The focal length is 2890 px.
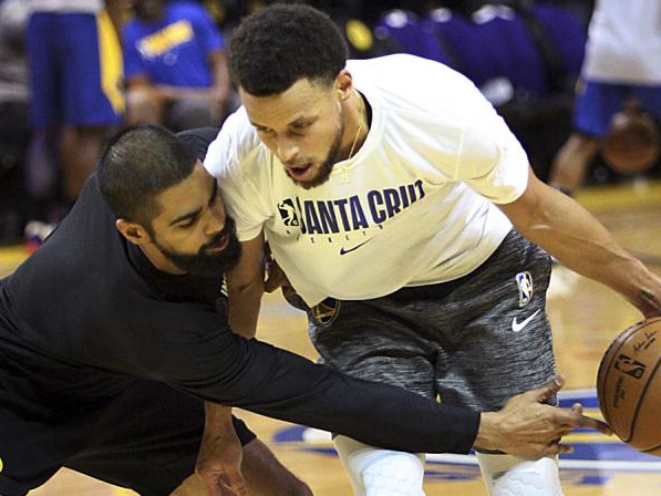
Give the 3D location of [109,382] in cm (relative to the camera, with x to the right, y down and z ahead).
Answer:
(-49, 30, 637)

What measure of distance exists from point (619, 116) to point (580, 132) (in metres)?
1.10

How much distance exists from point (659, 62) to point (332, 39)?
8.90 m

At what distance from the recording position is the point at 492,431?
5.89 meters

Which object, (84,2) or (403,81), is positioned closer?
(403,81)

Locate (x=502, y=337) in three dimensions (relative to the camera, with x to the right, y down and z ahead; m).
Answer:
(0.37, 0.19, 6.19)

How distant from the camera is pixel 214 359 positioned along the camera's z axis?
18.9 ft

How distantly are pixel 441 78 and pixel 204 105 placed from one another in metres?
12.1

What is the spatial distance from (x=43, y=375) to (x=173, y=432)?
382 mm

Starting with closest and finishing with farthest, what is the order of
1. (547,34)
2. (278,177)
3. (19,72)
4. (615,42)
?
(278,177)
(615,42)
(19,72)
(547,34)

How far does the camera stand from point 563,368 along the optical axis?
9.76 m

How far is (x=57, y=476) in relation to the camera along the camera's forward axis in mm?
8104

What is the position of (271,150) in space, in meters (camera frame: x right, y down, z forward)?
(-0.11, -0.19, 5.59)

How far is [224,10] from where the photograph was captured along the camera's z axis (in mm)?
20503

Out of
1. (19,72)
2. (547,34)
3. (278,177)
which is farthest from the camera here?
(547,34)

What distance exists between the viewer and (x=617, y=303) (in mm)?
12262

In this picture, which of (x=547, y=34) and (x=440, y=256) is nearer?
(x=440, y=256)

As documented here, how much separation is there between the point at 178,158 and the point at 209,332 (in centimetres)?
38

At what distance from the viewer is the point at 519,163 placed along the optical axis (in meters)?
5.91

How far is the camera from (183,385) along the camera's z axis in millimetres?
5993

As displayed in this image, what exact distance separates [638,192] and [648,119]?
2085 mm

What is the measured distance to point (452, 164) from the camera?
577 cm

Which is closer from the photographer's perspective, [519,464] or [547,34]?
[519,464]
